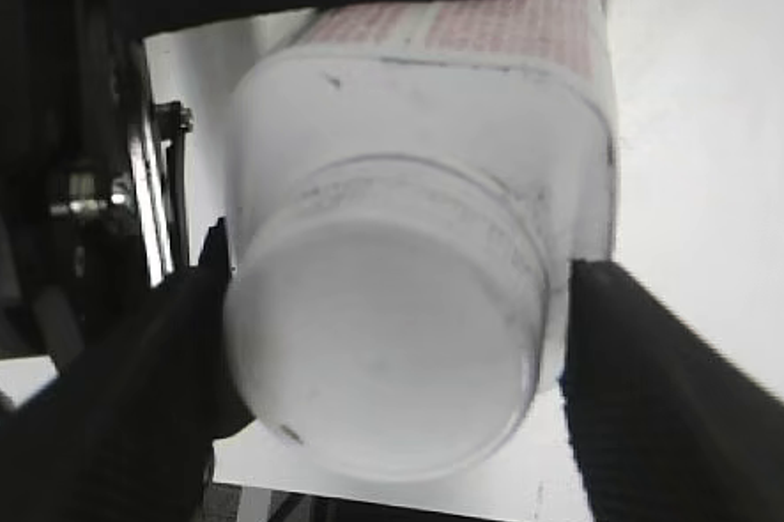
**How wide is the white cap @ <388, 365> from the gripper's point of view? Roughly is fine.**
3 centimeters.

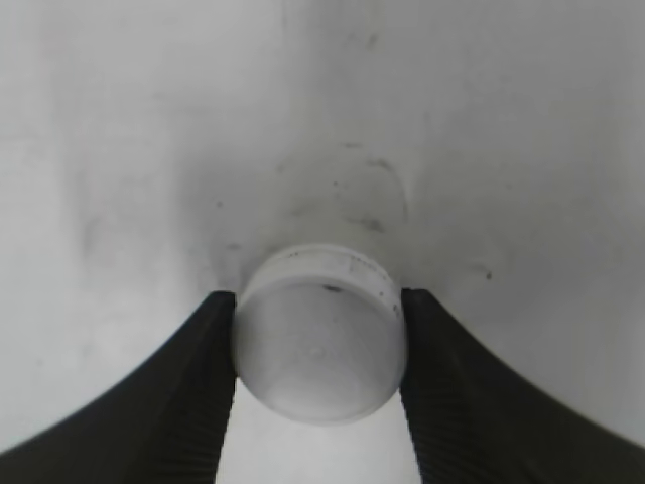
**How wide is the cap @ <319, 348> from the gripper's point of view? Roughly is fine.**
4 centimeters.

